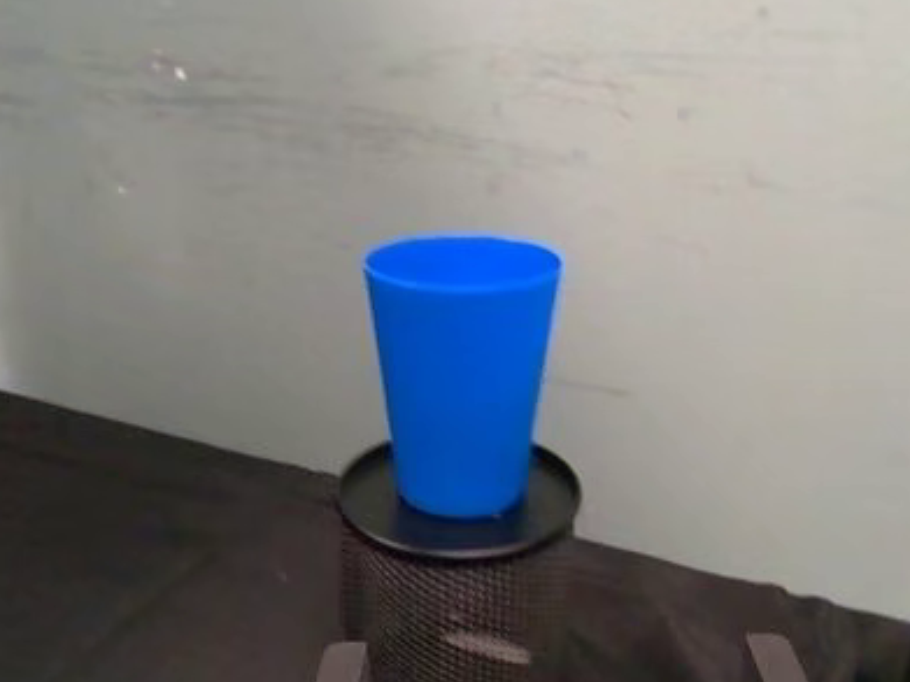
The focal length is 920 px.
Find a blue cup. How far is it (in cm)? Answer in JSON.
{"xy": [461, 306], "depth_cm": 26.0}
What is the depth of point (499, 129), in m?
0.716
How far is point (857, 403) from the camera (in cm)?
68.3
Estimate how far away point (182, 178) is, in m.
0.851
